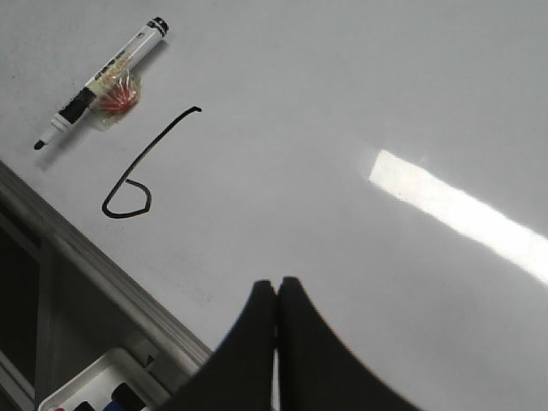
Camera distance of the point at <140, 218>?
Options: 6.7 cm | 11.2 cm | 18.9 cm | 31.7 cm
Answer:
31.7 cm
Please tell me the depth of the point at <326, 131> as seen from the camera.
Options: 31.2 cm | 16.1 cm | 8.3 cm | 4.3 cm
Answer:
31.2 cm
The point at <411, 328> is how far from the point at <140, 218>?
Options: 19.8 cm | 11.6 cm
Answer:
19.8 cm
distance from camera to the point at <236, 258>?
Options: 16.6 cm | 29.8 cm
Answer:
29.8 cm
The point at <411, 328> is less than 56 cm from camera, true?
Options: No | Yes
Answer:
Yes
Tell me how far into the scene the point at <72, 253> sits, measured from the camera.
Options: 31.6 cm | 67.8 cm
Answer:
31.6 cm
